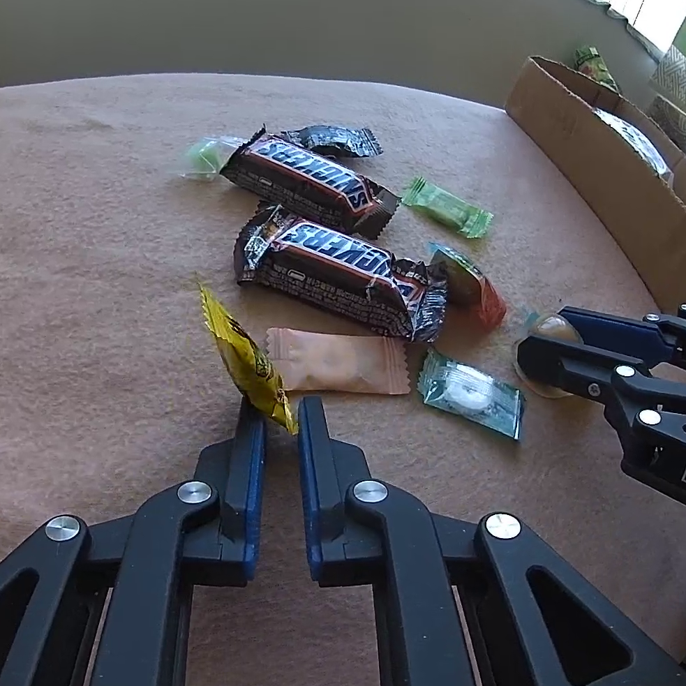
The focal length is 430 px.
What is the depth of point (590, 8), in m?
0.569
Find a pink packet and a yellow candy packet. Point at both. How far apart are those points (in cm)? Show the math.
Pink packet: at (339, 362), depth ~ 14.1 cm
Yellow candy packet: at (241, 359), depth ~ 10.2 cm
Offset in the image plane ~ 3.0 cm
Depth offset = 14.1 - 10.2 = 3.9 cm
Total distance = sqrt(offset in the image plane**2 + depth offset**2) = sqrt(3.0**2 + 3.9**2) = 4.9 cm
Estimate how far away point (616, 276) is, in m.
0.208
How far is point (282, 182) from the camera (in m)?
0.180
